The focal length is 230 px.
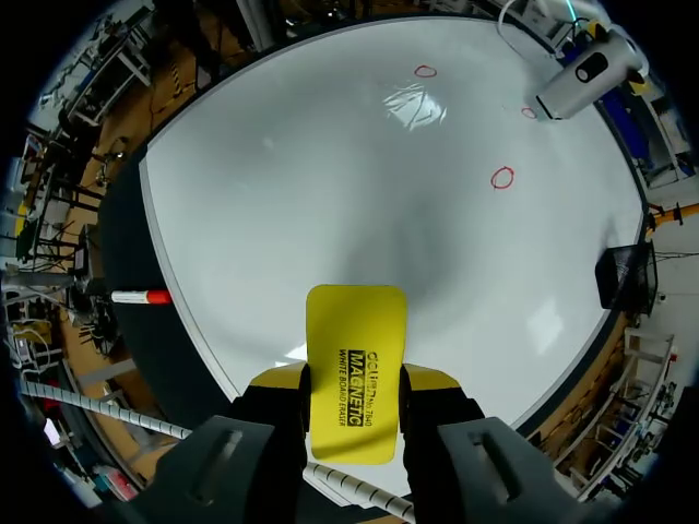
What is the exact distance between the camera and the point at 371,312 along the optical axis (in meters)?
0.108

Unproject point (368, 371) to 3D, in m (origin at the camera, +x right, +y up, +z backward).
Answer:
(0.007, -0.052, -0.106)

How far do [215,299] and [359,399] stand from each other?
16.3 centimetres

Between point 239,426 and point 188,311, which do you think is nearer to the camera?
point 239,426

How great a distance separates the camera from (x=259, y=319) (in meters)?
0.188

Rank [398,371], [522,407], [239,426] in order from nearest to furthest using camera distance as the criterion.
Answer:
[239,426] → [398,371] → [522,407]

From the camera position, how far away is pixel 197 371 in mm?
187

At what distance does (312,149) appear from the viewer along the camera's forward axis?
0.636 ft

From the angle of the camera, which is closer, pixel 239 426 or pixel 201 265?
pixel 239 426

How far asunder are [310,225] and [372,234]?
53 millimetres

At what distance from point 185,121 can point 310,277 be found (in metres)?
0.280

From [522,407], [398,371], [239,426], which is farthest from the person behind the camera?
[522,407]

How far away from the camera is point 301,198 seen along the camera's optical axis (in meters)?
0.192

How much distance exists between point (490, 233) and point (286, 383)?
0.672 feet

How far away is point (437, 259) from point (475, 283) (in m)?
0.044

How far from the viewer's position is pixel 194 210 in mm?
193

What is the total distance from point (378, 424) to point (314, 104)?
0.915ft

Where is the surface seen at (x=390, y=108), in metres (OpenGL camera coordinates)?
(0.037, 0.163, -0.195)

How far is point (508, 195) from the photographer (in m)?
0.190

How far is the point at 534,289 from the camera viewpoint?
18.6 cm

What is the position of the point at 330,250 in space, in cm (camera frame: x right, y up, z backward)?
(-2.0, 1.4, -19.0)

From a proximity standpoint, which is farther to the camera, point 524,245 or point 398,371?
point 524,245

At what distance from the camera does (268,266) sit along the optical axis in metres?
0.189
